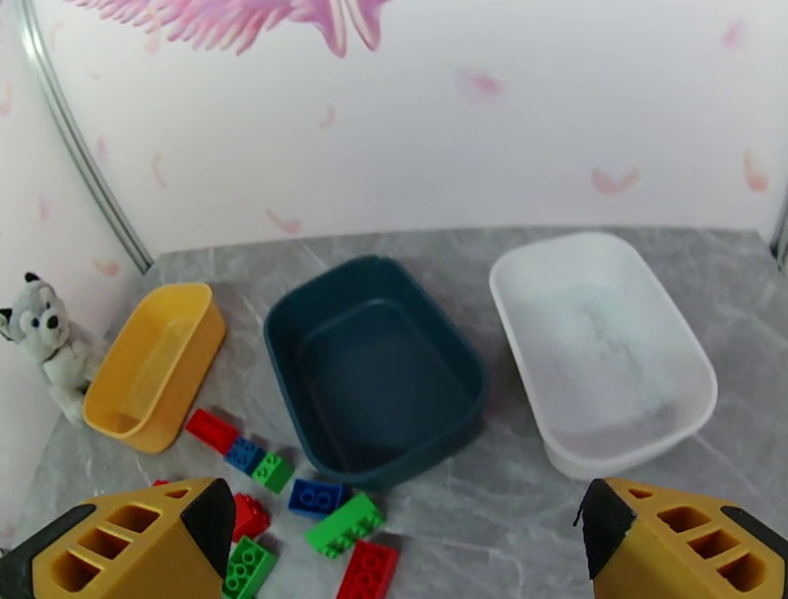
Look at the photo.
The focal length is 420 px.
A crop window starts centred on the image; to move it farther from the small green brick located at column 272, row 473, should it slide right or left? right
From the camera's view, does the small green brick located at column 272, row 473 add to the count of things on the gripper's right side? no
